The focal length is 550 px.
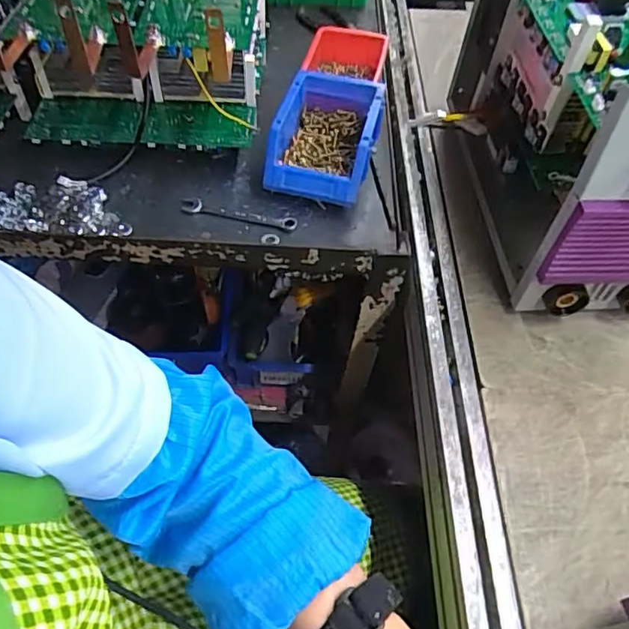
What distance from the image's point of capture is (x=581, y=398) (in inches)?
20.33

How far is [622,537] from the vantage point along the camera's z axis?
446 mm

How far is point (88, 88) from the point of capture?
2.110ft

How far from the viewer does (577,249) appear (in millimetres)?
475

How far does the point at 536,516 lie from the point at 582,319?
21.9 cm

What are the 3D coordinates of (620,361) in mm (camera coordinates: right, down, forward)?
(293, 46, 547)

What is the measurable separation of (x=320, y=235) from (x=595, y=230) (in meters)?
0.261

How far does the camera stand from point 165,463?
1.005ft

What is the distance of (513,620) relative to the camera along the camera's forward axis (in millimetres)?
409

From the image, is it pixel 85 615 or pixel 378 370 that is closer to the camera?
pixel 85 615

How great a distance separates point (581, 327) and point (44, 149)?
2.002ft

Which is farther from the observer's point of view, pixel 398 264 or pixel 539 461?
pixel 398 264

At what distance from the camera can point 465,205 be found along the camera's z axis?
0.669 meters

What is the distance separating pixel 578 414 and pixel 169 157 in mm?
512

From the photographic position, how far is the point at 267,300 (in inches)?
40.62

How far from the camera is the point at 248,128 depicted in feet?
2.077

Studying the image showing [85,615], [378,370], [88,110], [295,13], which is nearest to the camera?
[85,615]

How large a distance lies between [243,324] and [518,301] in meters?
0.598

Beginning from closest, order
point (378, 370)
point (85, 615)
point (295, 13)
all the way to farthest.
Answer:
point (85, 615) < point (295, 13) < point (378, 370)

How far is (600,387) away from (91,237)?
52.5cm

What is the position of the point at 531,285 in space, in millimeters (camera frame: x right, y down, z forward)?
(203, -27, 535)

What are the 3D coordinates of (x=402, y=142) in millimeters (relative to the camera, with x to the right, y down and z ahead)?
(112, -223, 736)
